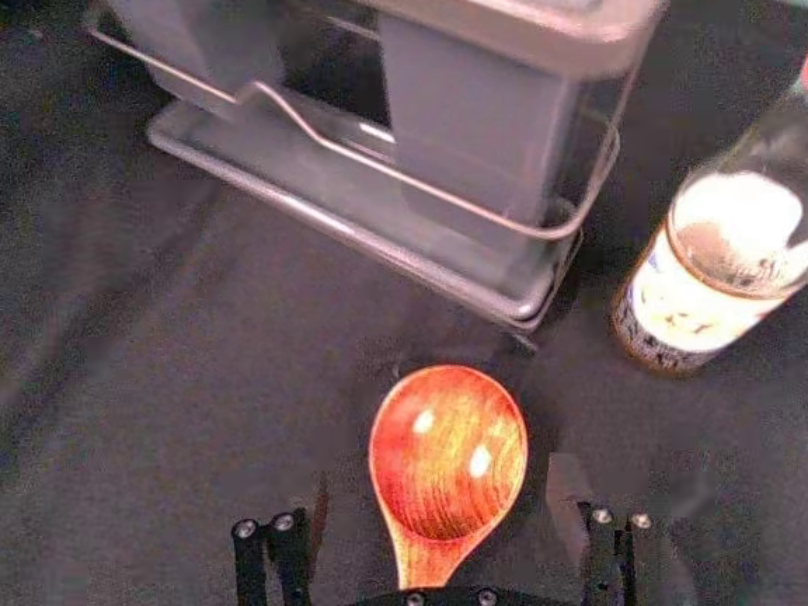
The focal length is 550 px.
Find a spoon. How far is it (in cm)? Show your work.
Location: (449, 450)
Edges: (376, 491), (526, 453)
Apparent span = sqrt((526 - 376)**2 + (491 - 453)**2) = 155 px
Physical span ~ 5.8 cm
Distance from the camera = focal length * physical span / apparent span = 550 * 5.8 / 155 = 20.6 cm
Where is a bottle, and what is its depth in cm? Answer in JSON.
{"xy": [758, 220], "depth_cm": 15.2}
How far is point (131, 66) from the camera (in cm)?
36.1
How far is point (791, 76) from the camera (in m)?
0.32
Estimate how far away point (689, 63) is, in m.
0.33
